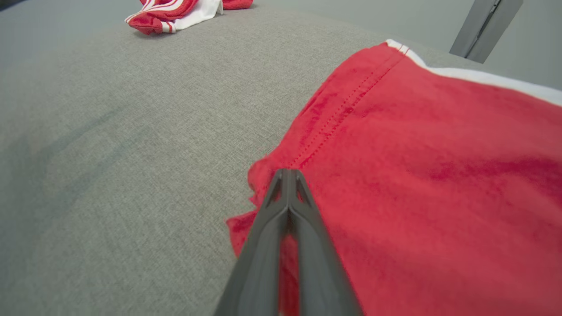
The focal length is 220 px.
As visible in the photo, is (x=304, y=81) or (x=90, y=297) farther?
(x=304, y=81)

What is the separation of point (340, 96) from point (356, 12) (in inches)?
23.31

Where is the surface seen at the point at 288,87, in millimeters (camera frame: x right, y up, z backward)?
(7, 63, -198)

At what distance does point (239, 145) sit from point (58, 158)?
0.15m

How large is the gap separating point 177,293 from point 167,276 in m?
0.01

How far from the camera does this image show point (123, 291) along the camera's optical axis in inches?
4.33

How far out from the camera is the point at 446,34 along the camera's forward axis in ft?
1.54

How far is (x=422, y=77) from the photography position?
0.398 feet

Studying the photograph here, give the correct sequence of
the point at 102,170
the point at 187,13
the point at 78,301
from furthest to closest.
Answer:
the point at 187,13 → the point at 102,170 → the point at 78,301

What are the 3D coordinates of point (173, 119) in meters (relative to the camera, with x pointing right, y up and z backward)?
(-0.090, 0.031, -0.181)

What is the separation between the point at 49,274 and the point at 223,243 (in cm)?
10.7

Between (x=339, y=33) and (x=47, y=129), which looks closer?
(x=47, y=129)

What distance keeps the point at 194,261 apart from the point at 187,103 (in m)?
0.13

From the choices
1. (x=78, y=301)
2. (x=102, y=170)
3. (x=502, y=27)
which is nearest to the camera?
(x=78, y=301)

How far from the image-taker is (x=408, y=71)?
12.4 cm

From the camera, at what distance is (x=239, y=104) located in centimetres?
18.6

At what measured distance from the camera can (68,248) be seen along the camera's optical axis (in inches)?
4.99

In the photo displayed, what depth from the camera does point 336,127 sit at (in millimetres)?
110

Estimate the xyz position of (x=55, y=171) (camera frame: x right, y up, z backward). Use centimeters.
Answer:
(-17.6, -1.2, -16.3)

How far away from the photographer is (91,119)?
0.19 metres

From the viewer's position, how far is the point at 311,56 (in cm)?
23.4

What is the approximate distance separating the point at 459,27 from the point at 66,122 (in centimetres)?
68.0

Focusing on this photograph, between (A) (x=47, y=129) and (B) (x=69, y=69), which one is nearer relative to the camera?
(A) (x=47, y=129)
